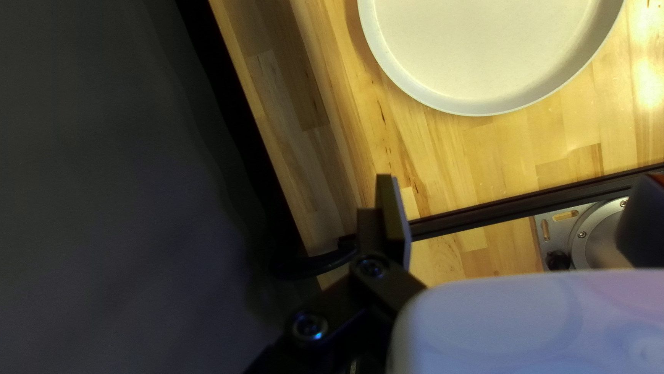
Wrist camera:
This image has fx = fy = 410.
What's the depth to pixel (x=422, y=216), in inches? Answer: 19.5in
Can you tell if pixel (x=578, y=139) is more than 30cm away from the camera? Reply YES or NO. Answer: YES
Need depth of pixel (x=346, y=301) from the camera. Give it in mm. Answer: 100mm
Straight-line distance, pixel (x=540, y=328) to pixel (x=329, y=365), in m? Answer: 0.048m
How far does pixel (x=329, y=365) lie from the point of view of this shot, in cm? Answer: 9.5cm
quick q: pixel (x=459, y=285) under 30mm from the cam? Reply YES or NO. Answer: NO
